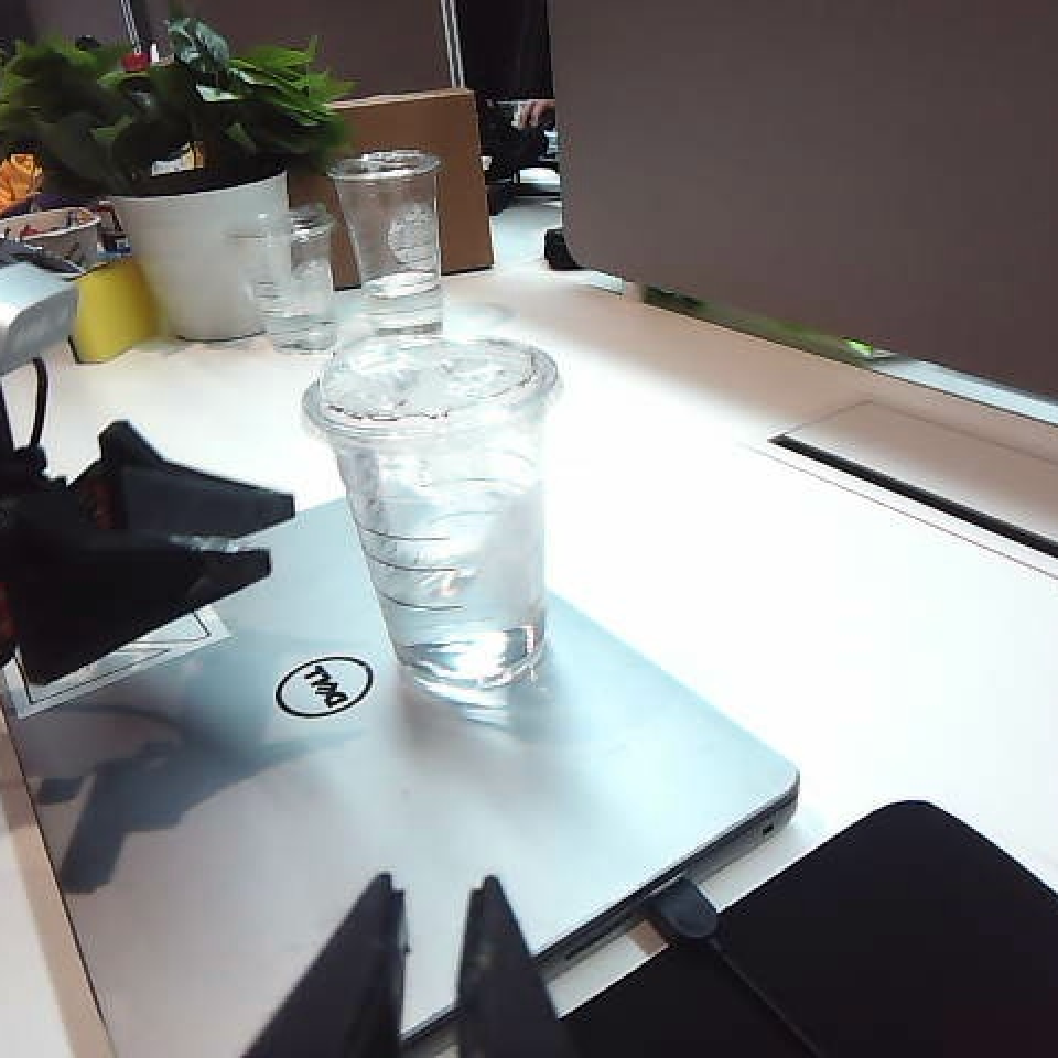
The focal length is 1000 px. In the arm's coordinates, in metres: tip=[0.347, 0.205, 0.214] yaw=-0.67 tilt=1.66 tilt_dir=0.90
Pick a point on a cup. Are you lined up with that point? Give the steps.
Cup: at (446, 530)
Going straight down, the gripper lands: below the picture
Error right in the picture ≈ -0.032 m
Error up in the picture ≈ 0.256 m
Picture right, in the arm's axes = (cos(yaw), sin(yaw)) = (cos(-0.67), sin(-0.67)) = (0.784, -0.621)
Picture up, in the arm's axes = (-sin(yaw), cos(yaw)) = (0.621, 0.784)
Move = error right * picture right + error up * picture up = -0.032 * (0.784, -0.621) + 0.256 * (0.621, 0.784) = (0.134, 0.221) m
New position = tip + move = (0.347, 0.205) + (0.134, 0.221) = (0.481, 0.426) m
Distance to move = sqrt(0.134^2 + 0.221^2) = 0.258 m
Lined up (within 0.02 m)? 0.258 >= 0.02, so no
